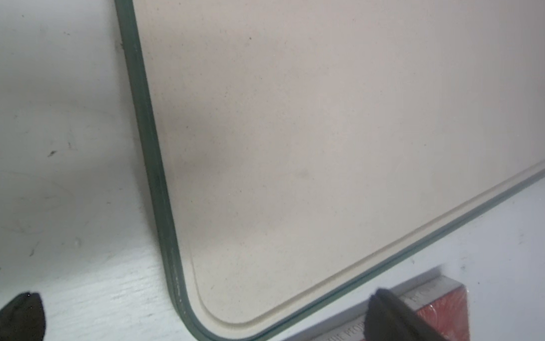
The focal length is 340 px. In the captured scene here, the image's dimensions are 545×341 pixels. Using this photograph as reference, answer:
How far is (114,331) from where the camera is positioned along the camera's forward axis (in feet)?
0.462

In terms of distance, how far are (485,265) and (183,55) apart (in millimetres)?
277

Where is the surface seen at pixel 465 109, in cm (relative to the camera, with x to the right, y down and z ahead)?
(13.2, -4.3, 26.4)

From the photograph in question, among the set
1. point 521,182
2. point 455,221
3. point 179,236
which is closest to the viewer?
point 179,236

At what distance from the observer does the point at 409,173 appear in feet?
0.772

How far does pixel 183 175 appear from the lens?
14.7 centimetres

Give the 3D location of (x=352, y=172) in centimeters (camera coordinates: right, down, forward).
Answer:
(4.3, -0.1, 20.7)

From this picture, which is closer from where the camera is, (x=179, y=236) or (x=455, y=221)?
(x=179, y=236)

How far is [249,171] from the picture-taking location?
166 millimetres

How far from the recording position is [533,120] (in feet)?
1.048

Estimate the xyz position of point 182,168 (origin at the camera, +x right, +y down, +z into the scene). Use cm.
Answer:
(-4.1, -0.1, 14.7)

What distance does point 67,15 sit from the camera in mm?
112

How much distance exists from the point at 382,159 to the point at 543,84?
0.661ft

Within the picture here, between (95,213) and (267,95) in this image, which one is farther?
(267,95)

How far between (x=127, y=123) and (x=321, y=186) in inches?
4.28

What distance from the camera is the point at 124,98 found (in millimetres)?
129

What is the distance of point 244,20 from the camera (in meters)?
0.154

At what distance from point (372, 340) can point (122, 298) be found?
9.6 cm

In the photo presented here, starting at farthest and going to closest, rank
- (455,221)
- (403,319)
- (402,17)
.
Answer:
(455,221) > (402,17) > (403,319)

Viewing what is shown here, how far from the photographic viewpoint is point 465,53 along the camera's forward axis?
25.8 cm

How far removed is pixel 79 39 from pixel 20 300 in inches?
3.45

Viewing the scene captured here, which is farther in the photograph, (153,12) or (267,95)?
(267,95)

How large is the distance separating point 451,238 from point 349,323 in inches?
4.08
